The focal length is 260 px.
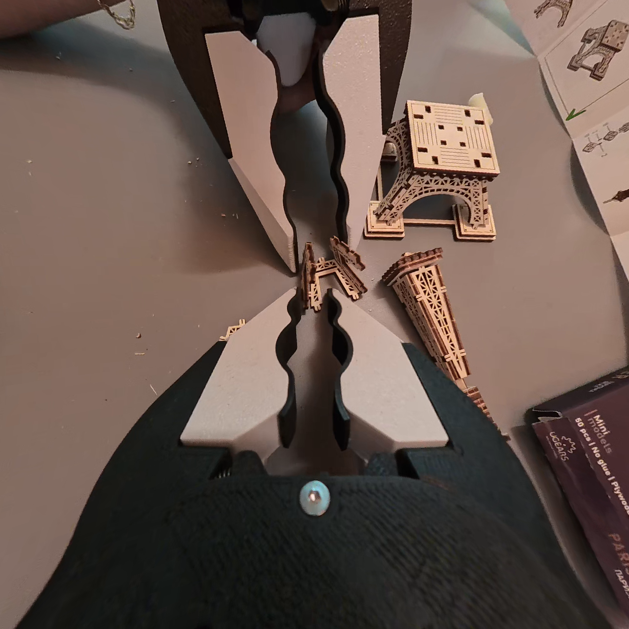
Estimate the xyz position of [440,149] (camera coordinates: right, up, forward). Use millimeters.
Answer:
(67, 88, 141)

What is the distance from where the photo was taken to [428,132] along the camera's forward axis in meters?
0.144

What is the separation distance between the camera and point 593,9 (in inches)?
7.38

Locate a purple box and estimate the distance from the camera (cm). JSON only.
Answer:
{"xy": [585, 476], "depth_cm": 11.9}

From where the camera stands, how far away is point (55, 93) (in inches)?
7.37

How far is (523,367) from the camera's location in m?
0.149

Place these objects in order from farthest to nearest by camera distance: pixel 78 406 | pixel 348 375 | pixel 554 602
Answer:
pixel 78 406 > pixel 348 375 > pixel 554 602

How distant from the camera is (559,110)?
20.0 cm

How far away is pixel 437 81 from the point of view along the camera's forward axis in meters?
0.207

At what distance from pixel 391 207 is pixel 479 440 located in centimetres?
13.1

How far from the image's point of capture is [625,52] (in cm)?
17.3

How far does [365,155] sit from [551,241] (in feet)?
0.459

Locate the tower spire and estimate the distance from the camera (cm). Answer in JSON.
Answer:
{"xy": [428, 316], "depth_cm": 13.5}

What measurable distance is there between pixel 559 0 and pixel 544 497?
34.0 cm

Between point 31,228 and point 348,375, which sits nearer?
point 348,375

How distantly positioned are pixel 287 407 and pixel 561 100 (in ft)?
0.975

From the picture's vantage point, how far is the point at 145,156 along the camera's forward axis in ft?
0.578

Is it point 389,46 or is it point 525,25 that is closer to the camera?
point 389,46

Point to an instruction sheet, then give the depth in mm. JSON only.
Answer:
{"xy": [585, 85], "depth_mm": 188}

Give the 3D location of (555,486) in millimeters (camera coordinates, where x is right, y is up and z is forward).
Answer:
(121, -86, 133)
